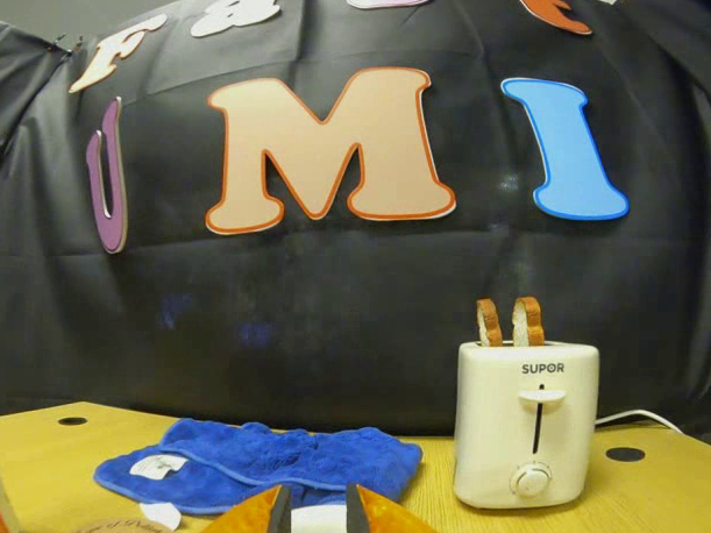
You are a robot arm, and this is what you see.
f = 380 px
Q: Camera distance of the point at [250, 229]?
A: 565 millimeters
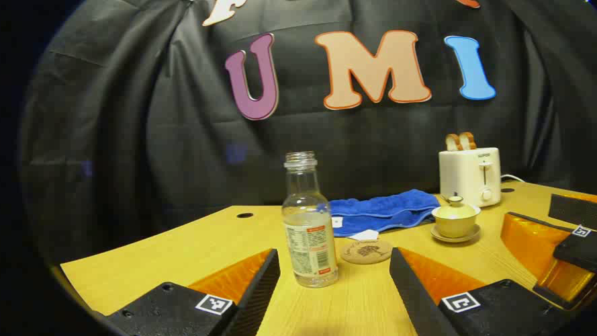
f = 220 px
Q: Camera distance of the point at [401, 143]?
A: 590 millimeters
